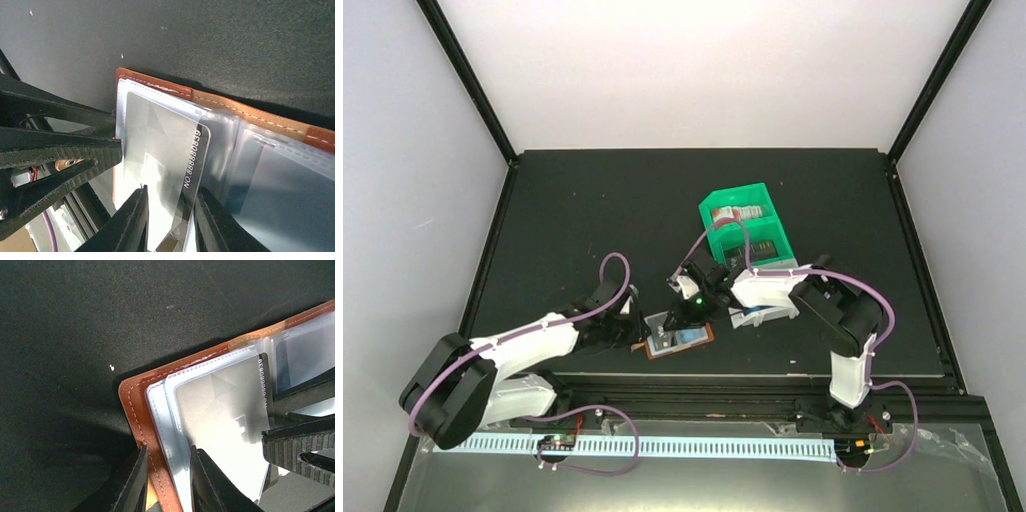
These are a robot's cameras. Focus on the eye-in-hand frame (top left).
Relative to where the gripper currently aims, the dark grey credit card at <167, 136> lies 2 millimetres left and 28 millimetres up.
The remaining forward travel before the fingers are even with the dark grey credit card at <167, 136> is 8 millimetres.
